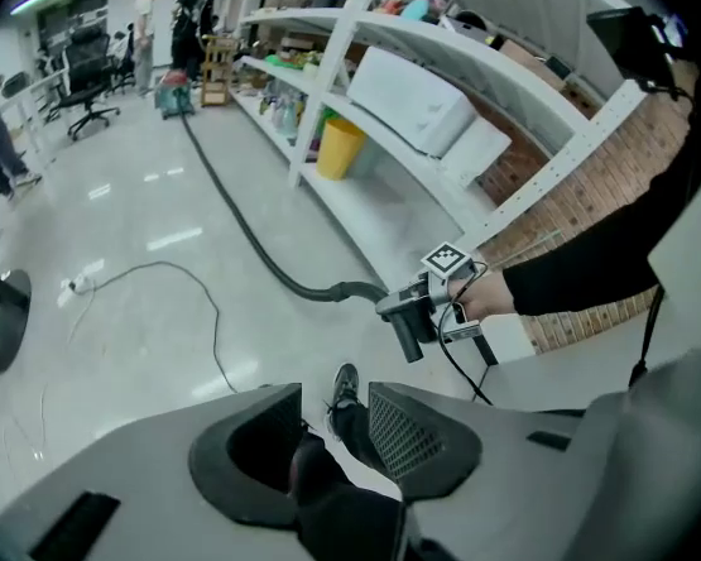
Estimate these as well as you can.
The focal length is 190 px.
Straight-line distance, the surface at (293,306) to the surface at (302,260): 249 mm.
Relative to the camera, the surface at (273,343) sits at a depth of 693 mm.
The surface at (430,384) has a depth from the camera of 908 mm.
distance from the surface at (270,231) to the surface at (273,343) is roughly 571 mm
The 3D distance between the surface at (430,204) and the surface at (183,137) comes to 1998 mm.
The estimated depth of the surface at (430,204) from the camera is 1240 mm.
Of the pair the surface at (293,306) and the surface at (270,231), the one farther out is the surface at (270,231).
